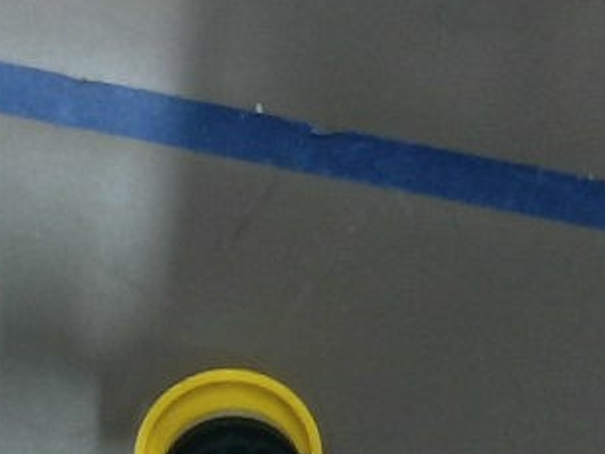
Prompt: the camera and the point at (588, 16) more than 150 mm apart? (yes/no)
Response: yes

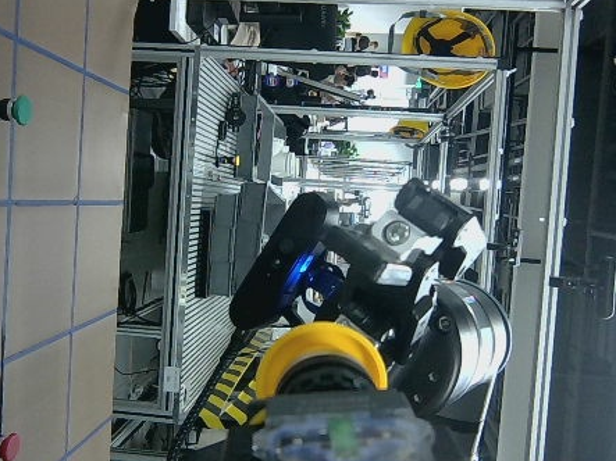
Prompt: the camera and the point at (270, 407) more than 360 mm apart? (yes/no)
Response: no

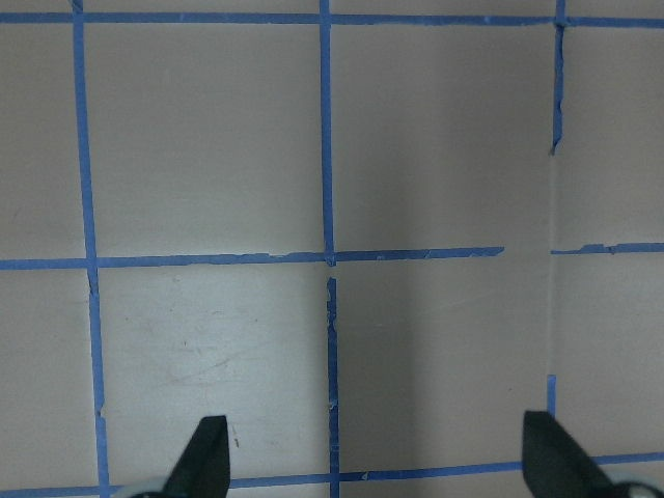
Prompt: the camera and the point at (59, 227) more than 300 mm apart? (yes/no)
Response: yes

